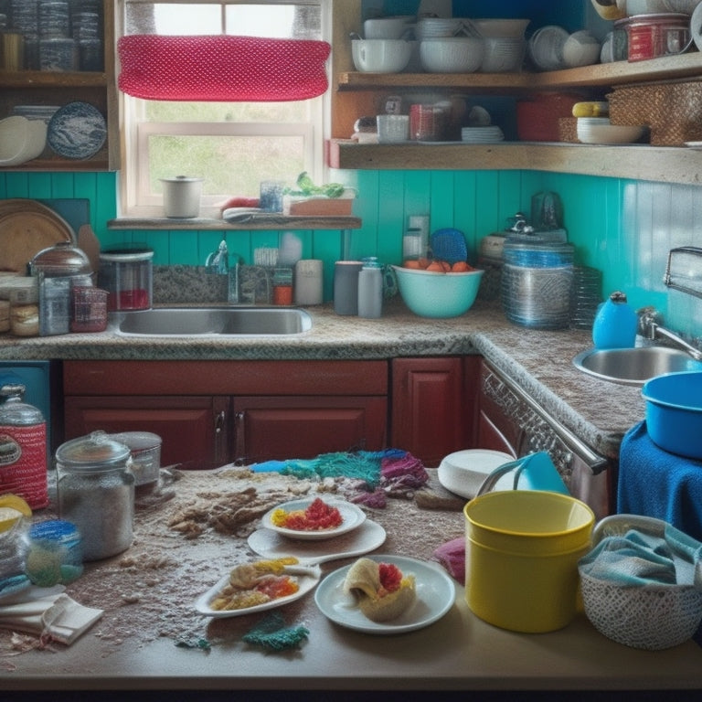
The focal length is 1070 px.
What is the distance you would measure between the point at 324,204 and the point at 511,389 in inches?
54.4

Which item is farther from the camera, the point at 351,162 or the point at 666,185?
the point at 351,162

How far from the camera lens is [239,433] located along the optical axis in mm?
3779

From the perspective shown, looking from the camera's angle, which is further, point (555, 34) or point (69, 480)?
point (555, 34)

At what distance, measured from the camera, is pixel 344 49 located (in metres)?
4.40

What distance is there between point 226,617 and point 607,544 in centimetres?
60

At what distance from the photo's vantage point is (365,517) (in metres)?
2.05

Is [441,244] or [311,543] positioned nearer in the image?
[311,543]

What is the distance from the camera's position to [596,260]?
161 inches

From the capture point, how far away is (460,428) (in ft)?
12.7

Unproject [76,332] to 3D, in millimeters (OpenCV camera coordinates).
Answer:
(-1005, -69, 3930)

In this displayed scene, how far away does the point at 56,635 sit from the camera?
1.59 meters

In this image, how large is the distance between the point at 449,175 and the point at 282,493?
8.68 ft

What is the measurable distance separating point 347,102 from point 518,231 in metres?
0.90

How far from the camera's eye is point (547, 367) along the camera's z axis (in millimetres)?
3277

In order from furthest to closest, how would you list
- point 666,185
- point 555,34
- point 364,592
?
1. point 555,34
2. point 666,185
3. point 364,592

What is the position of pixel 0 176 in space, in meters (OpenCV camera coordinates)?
(-1.45, -0.72, 4.44)

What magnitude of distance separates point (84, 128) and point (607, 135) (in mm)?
2152

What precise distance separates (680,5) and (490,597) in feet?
6.55

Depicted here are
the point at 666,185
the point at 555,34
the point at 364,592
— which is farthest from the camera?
the point at 555,34

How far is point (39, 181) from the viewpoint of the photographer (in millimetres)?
4461

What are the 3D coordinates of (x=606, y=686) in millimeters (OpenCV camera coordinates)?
(356, 467, 1496)

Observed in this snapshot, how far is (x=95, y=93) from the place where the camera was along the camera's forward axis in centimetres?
439
